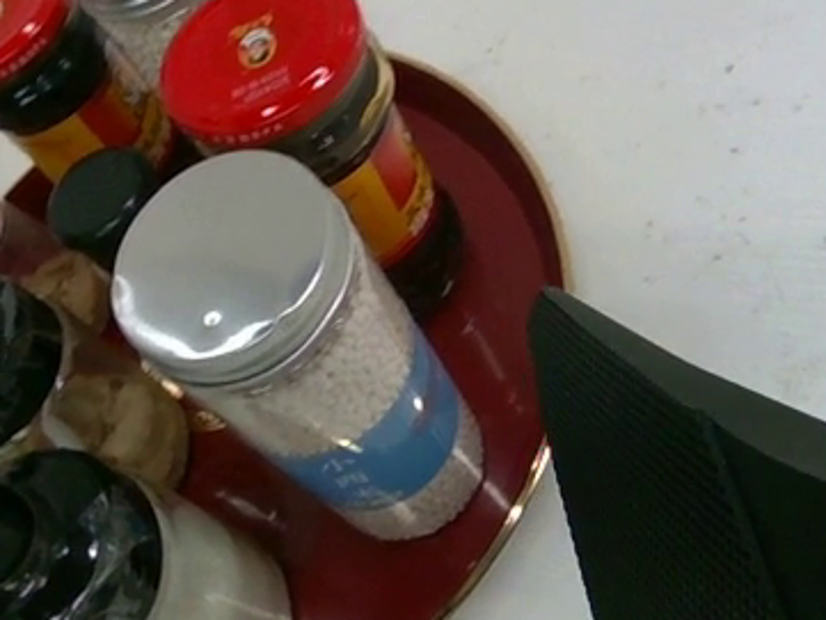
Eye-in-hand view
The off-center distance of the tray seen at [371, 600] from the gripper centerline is 3cm right.
